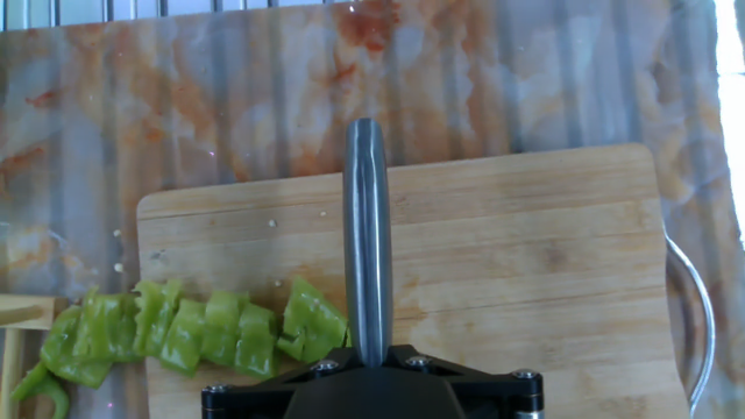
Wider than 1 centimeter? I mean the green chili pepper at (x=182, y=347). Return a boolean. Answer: true
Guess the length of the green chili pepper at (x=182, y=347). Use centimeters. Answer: 4.2 centimeters
